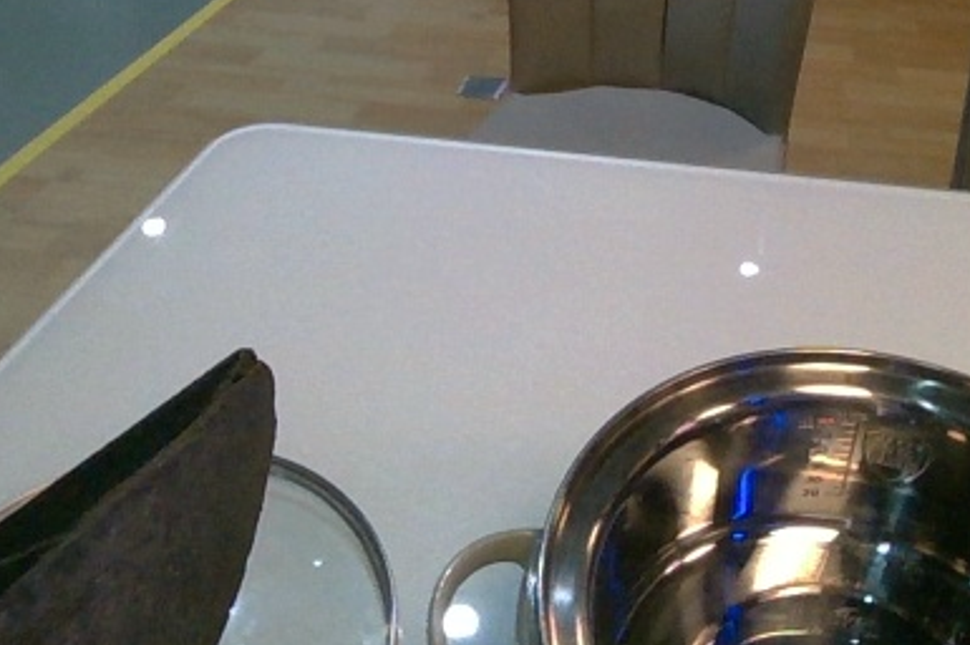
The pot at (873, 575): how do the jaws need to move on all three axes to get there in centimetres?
Right by 11.1 centimeters; down by 28.7 centimeters; forward by 20.7 centimeters

